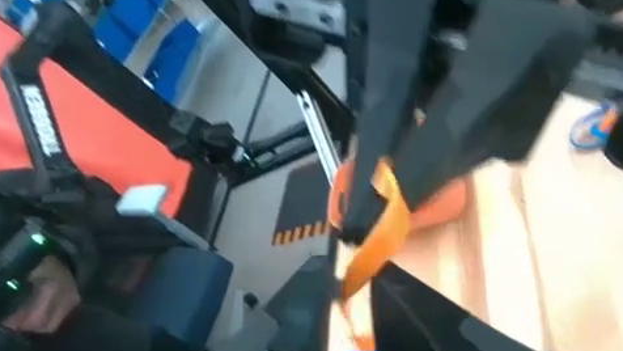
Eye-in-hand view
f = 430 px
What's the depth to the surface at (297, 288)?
~8.2 centimetres
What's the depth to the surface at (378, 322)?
~9.3 centimetres
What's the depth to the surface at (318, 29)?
~17.3 centimetres
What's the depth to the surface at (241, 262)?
~217.0 centimetres
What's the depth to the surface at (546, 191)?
~40.5 centimetres
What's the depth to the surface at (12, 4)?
~289.1 centimetres
